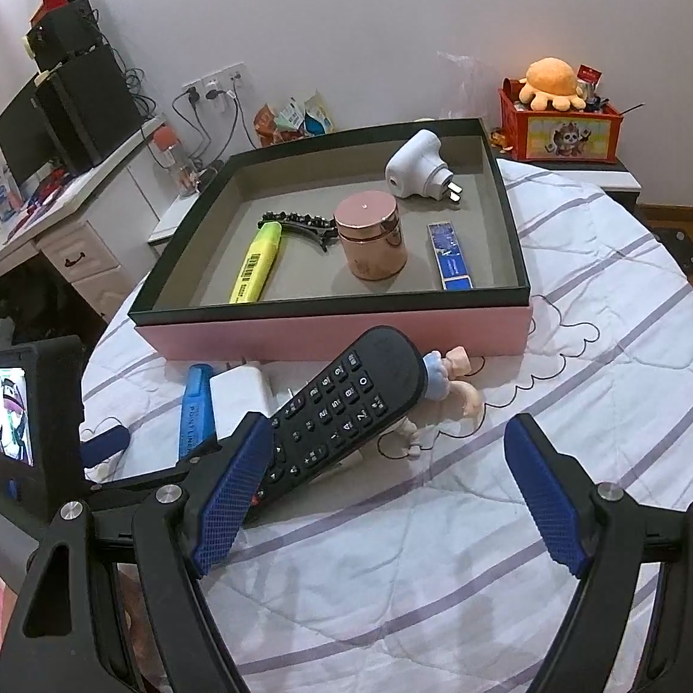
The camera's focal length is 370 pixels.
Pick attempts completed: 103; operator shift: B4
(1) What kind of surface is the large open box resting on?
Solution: It is resting on a white quilted cloth with purple-grey stripes.
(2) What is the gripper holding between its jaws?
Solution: Nothing, the jaws are open
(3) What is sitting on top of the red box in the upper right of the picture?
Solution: An orange octopus plush toy
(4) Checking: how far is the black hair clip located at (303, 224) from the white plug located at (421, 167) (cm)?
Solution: 11.7
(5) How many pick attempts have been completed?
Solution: 103 pick attempts have been completed.
